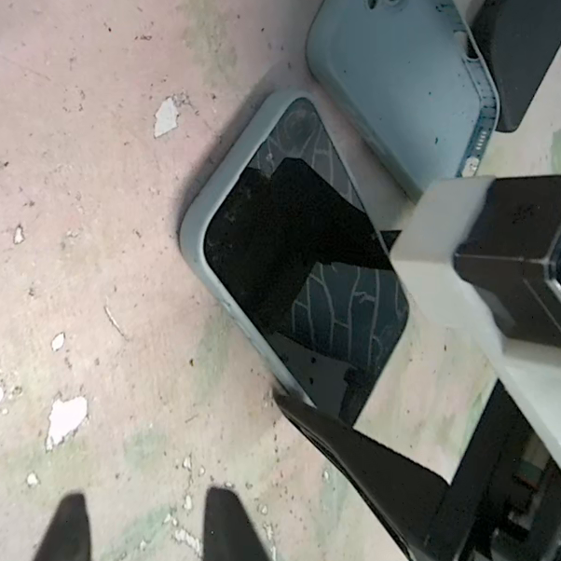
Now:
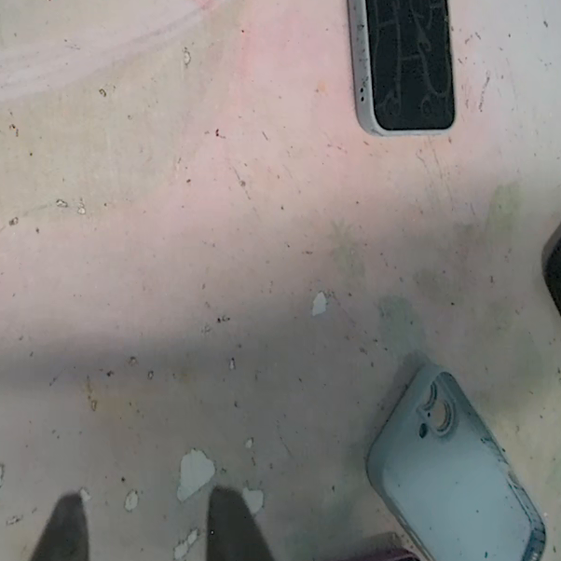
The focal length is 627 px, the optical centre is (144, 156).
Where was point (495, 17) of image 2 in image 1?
out of view
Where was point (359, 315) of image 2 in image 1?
[226, 123]
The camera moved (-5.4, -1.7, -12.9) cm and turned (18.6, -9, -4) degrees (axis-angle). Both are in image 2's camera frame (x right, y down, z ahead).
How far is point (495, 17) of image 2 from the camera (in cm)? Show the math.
Same point in image 1: out of view, so can't triangulate
Depth by eye ≈ 41.9 cm
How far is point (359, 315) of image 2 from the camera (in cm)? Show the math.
Same point in image 1: (226, 123)
Lens distortion: small, but non-square pixels can throw off triangulation
Depth by eye ≈ 33.3 cm
